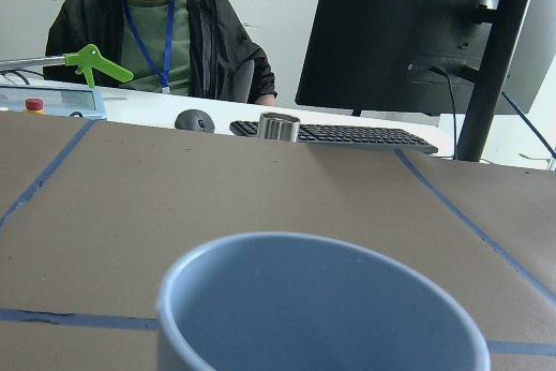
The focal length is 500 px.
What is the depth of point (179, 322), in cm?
13.5
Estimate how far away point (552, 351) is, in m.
0.30
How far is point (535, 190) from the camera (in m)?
0.60
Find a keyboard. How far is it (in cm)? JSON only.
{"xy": [361, 137], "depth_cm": 107.5}
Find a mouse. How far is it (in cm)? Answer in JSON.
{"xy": [190, 119], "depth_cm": 99.2}
